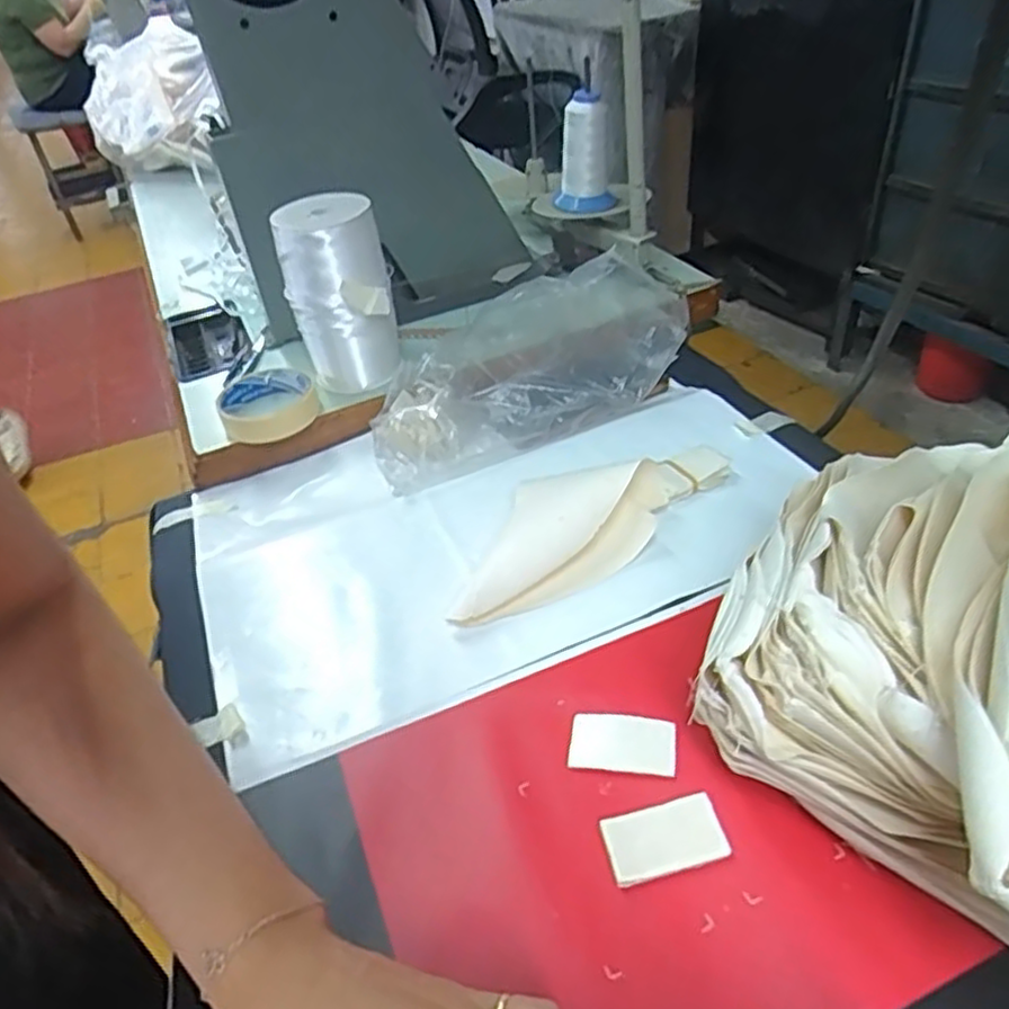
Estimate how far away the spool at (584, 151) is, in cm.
81.9
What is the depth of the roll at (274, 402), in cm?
69.5
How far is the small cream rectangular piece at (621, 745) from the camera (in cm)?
41.6
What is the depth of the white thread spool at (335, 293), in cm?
68.4
